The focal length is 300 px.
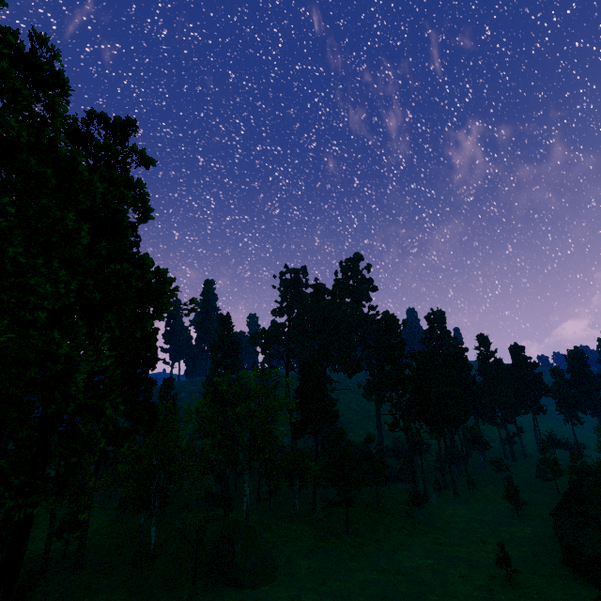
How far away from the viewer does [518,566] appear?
1361 inches

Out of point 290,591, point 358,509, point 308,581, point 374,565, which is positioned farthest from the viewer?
point 358,509

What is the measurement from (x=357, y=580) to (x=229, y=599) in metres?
13.8

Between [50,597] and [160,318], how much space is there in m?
35.2

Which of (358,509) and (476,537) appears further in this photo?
(358,509)

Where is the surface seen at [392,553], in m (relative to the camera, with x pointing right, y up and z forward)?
(11.96, -33.06, 39.25)

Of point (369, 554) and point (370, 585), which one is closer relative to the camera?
point (370, 585)

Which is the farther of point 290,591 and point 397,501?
point 397,501

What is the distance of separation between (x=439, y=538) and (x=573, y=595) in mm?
17169

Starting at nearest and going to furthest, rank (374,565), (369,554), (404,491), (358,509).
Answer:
(374,565)
(369,554)
(358,509)
(404,491)

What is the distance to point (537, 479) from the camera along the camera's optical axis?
220 ft

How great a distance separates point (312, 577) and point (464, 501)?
40.2 meters

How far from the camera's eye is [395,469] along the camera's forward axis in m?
71.6

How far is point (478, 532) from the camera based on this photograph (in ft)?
144

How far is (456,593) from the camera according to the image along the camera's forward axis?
30.0 metres

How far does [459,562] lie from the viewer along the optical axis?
36000mm

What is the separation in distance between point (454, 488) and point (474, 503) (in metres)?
3.99

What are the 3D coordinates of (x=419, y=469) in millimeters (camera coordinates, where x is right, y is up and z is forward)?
(31057, -44069, 78562)

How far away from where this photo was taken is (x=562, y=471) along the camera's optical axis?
61594 mm

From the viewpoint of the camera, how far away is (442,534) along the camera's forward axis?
1758 inches

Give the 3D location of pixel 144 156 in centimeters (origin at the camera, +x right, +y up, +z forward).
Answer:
(-1071, 987, 2058)

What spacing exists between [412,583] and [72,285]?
42438 mm

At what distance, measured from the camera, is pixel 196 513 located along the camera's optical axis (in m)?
50.0
